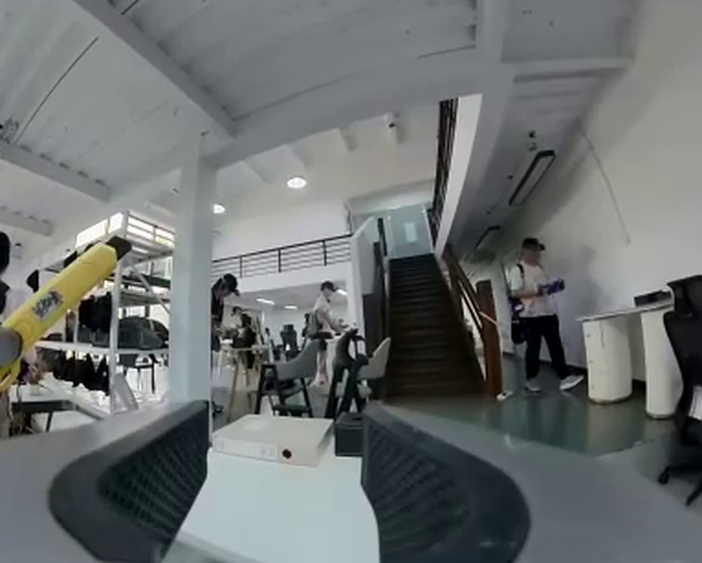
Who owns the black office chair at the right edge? I can't tell from the photo who owns that chair.
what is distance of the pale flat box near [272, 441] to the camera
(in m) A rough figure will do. 0.7
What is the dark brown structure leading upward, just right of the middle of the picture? stairs
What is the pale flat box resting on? a white table
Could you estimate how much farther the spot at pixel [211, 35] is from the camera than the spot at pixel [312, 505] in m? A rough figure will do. 0.7
